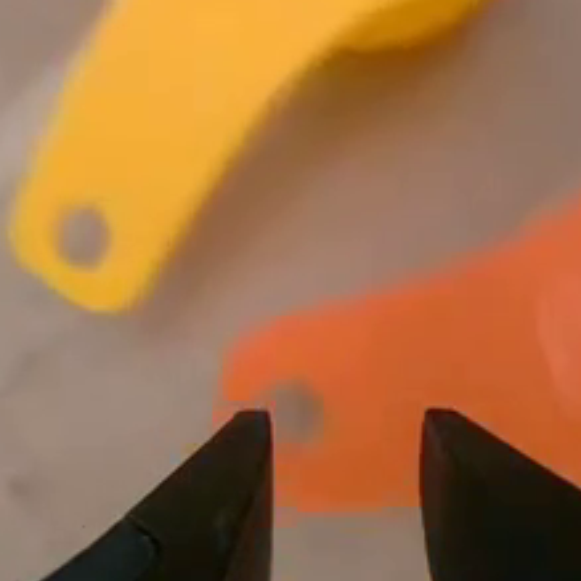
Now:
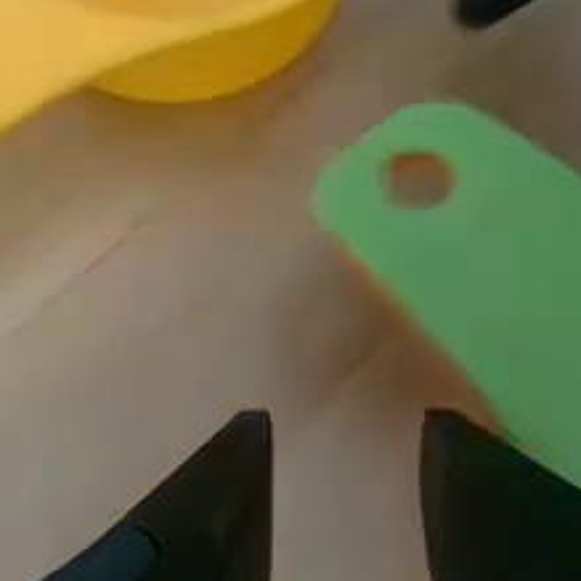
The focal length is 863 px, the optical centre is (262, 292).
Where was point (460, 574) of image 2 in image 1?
on the gripper
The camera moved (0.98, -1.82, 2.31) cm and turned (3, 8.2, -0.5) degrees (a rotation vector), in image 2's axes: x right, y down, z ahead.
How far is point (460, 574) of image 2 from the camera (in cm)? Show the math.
Match in image 1: it moves with the camera, so can't triangulate
Depth by eye ~ 8.8 cm
